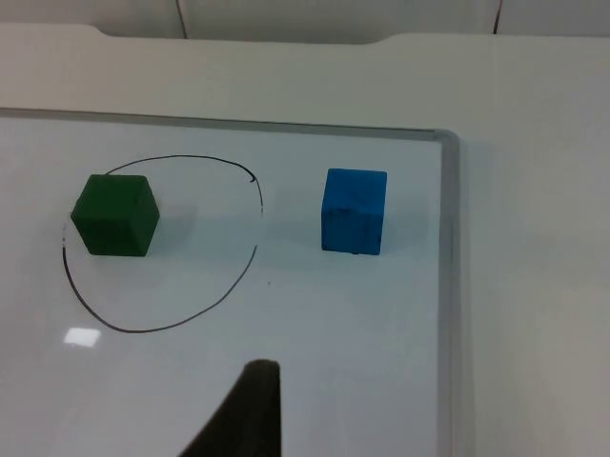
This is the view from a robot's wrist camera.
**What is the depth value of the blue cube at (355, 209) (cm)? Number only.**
44.3

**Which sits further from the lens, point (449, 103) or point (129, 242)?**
point (449, 103)

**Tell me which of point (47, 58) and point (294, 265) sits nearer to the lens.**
point (294, 265)

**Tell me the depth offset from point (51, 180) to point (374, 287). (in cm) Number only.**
-11.1

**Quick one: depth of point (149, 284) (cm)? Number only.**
47.3

